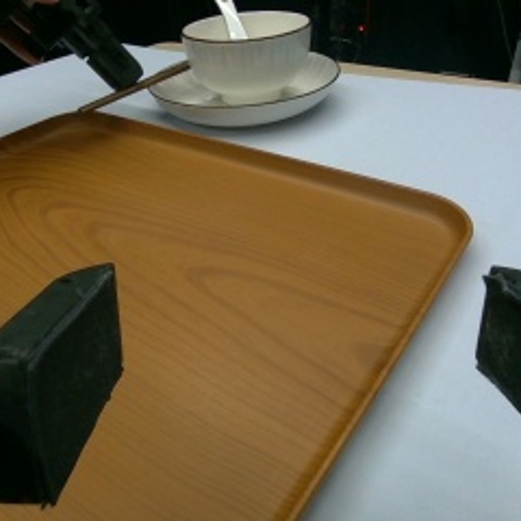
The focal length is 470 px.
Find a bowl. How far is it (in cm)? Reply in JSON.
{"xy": [246, 70], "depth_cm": 39.0}
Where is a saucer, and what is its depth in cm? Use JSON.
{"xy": [263, 113], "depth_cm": 37.9}
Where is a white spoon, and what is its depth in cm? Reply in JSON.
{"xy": [231, 22], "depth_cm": 45.1}
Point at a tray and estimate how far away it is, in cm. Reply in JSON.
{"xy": [285, 257], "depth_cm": 25.8}
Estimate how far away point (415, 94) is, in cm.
44.9
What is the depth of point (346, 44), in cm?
150.6
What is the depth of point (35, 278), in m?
0.259
